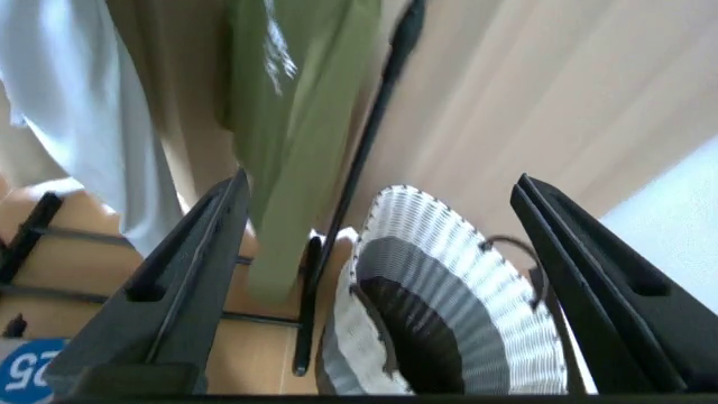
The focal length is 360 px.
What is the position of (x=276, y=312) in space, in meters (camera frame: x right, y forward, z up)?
(-0.227, 1.023, -0.304)

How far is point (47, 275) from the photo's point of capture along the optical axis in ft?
3.075

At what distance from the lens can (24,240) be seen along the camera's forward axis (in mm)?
944

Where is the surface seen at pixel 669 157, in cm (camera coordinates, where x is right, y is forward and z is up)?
(78.8, 90.8, 11.9)

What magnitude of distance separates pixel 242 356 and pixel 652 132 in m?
1.151

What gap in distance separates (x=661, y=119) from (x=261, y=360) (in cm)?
113.3

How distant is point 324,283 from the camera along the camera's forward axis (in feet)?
3.630

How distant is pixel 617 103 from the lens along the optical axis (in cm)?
80.6

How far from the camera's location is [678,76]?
74.3cm

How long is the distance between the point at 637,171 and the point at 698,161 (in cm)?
11.9

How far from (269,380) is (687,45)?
1.175 m

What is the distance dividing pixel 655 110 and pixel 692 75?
90mm

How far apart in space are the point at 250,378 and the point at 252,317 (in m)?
0.154

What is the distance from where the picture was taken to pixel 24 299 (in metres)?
0.887

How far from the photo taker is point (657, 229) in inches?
38.25

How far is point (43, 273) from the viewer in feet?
3.069

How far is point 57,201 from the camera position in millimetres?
1032

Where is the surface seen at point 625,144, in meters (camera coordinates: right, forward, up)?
(0.657, 0.881, 0.148)
